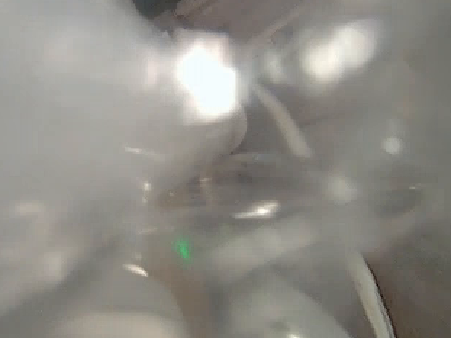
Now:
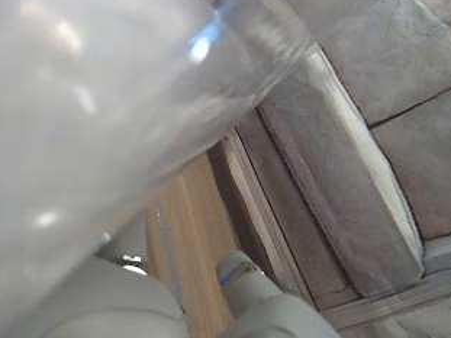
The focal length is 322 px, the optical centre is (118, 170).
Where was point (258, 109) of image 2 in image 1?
hidden
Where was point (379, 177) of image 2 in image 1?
[363, 290]
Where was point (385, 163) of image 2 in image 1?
[369, 276]
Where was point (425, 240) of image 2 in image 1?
out of view
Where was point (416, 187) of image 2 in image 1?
[400, 307]
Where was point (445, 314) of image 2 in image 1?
out of view
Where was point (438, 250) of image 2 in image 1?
out of view
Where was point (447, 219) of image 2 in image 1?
out of view
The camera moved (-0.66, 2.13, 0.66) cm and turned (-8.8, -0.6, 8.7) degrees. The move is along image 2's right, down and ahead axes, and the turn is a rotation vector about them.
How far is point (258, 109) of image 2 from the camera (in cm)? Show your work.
Same point in image 1: hidden, so can't triangulate
Depth ≈ 55.8 cm
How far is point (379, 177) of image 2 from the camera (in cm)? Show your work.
Same point in image 1: (363, 290)
Lens distortion: small, but non-square pixels can throw off triangulation
Depth ≈ 44.6 cm
